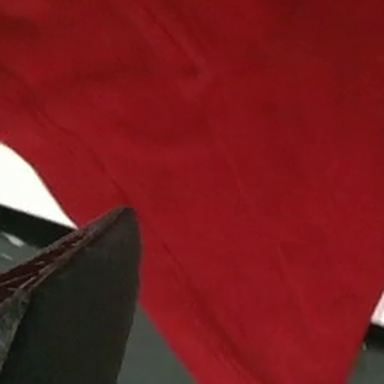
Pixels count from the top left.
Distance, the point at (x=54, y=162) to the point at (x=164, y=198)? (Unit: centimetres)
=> Estimated: 4.0 centimetres.
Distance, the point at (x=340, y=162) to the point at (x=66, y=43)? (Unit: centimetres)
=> Estimated: 9.0 centimetres.
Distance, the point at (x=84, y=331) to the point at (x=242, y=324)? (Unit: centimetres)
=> Estimated: 14.1 centimetres.
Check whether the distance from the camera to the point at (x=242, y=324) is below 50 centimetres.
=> yes
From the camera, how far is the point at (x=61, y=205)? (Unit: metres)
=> Its depth is about 0.255 metres.
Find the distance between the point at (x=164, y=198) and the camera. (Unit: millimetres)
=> Approximately 236 millimetres.
